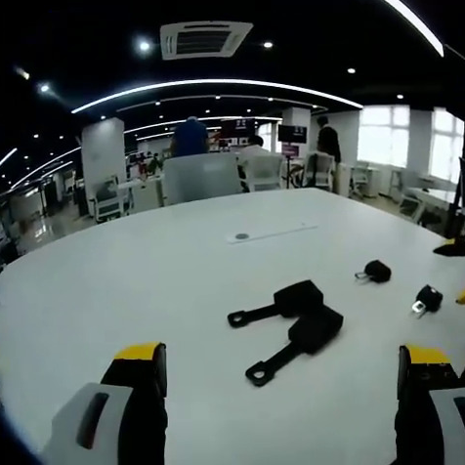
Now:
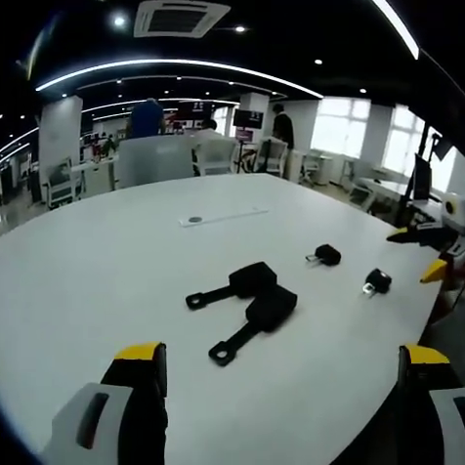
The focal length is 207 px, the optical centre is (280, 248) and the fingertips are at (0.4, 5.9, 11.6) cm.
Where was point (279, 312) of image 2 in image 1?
[323, 333]
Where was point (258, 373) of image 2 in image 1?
[295, 396]
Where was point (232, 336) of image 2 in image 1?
[273, 356]
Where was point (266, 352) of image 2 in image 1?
[307, 374]
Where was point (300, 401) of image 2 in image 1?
[335, 426]
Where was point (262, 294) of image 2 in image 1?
[307, 314]
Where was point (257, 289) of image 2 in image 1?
[302, 308]
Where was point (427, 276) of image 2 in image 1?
out of view
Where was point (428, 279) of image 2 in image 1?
out of view
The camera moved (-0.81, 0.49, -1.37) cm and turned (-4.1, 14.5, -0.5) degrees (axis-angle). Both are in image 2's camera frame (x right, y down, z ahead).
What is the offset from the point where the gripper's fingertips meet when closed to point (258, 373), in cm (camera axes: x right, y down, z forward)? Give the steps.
Match in image 1: (295, 396)
Lens distortion: too large to triangulate
Depth by eye: about 21.8 cm
Right of the camera: about -2.7 cm
Down from the camera: about 15.3 cm
Offset = (right, down, depth) - fingertips = (-2.7, 15.3, 21.8) - (0.4, 5.9, 11.6) = (-3.1, 9.4, 10.2) cm
Between the fingers? no
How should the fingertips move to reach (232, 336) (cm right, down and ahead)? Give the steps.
Match in image 1: (273, 356)
Lens distortion: too large to triangulate
Depth by eye: about 25.7 cm
Right of the camera: about -6.4 cm
Down from the camera: about 12.0 cm
Offset = (right, down, depth) - fingertips = (-6.4, 12.0, 25.7) - (0.4, 5.9, 11.6) = (-6.8, 6.1, 14.1) cm
Between the fingers? no
